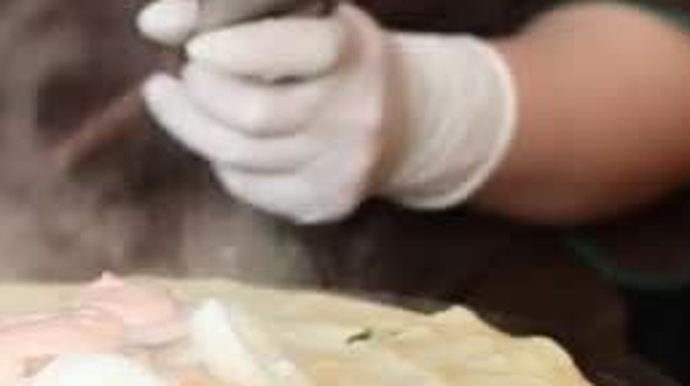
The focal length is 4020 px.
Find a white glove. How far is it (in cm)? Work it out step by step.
Pixel: (334, 111)
Edge pixels: (146, 87), (514, 135)
Span in the image = √((514 − 146)² + (135 − 87)²) = 371 px
Physical span ≈ 13.9 cm
Distance from the camera = focal length × physical span / span in the image = 4020 × 13.9 / 371 = 150.6 cm
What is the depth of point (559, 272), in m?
1.637
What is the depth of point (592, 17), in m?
1.576
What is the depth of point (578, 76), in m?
1.561
